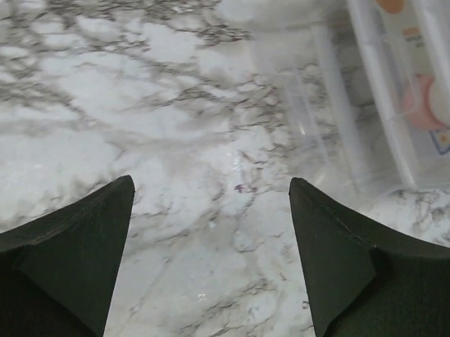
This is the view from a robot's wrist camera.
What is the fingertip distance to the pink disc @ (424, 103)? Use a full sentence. The Euclidean distance from the gripper fingertips to the pink disc @ (424, 103) is 271 millimeters.
